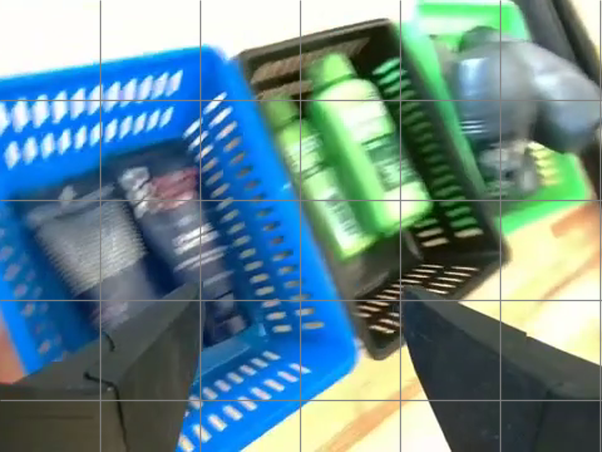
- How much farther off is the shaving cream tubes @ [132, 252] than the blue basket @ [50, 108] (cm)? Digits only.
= 3.4
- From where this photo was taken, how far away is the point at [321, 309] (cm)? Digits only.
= 17.8
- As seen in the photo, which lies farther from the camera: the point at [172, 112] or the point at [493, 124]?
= point at [493, 124]
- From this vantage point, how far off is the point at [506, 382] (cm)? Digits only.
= 7.0
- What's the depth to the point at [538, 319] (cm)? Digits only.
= 34.1
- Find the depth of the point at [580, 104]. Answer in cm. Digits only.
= 26.2
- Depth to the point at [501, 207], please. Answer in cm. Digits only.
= 27.4
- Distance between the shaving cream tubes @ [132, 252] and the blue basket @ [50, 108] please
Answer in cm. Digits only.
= 6.8
